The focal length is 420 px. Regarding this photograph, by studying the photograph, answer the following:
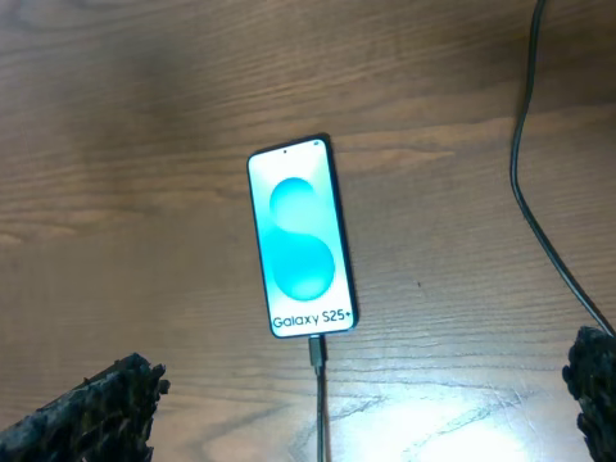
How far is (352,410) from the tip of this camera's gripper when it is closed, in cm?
26.1

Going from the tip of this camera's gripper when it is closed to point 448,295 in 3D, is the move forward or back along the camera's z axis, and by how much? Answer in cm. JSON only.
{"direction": "forward", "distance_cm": 21.2}

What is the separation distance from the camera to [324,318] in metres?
0.33

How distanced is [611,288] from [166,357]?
37.0 cm

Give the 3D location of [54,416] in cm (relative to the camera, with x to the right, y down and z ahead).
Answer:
(-4.1, 3.1, 7.2)

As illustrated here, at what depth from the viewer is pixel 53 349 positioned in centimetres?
44.5

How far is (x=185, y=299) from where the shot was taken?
0.39 metres

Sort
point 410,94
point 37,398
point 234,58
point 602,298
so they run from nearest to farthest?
point 602,298 → point 410,94 → point 234,58 → point 37,398

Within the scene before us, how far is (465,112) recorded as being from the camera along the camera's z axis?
307 mm

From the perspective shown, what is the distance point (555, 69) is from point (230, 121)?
0.27m

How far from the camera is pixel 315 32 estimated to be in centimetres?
35.5

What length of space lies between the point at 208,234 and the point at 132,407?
0.30 m

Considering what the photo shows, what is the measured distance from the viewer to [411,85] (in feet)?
1.06

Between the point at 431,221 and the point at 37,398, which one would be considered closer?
the point at 431,221

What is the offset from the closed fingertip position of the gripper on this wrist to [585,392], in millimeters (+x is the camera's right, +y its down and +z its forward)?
(51, 0, -12)

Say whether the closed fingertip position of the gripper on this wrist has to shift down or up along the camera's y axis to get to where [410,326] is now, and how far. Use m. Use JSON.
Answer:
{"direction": "down", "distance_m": 0.039}

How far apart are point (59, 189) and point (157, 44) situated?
0.18m

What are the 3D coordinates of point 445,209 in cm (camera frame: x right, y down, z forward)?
(10.6, -1.6, 31.0)

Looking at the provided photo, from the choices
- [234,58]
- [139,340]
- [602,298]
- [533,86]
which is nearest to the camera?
[602,298]

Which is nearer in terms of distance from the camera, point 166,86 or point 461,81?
point 461,81

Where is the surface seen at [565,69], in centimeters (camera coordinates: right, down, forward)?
(18.6, -11.7, 28.3)

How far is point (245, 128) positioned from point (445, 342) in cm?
24.5

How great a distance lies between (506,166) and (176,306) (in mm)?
307

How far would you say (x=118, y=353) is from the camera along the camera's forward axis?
416mm

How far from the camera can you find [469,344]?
0.983 feet

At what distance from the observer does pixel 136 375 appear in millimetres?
93
